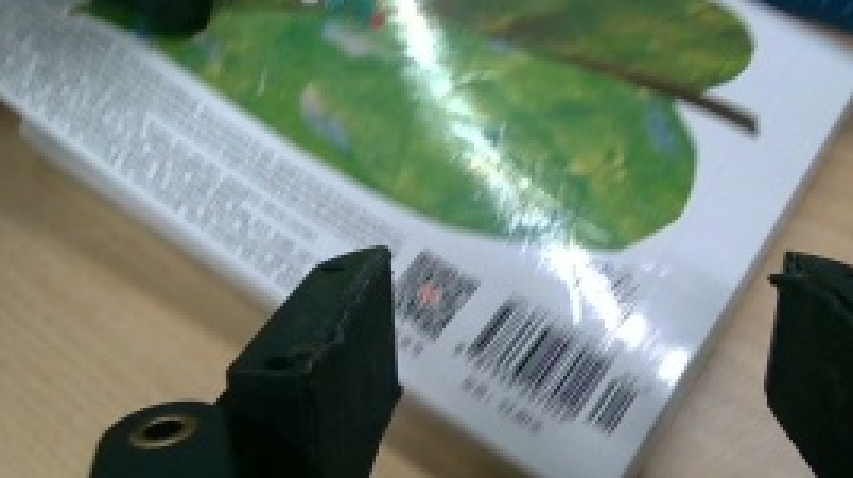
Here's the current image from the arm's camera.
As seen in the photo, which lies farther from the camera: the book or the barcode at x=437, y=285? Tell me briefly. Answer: That's the book.
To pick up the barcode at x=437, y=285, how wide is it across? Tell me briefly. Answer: Looks like 1.2 centimetres.
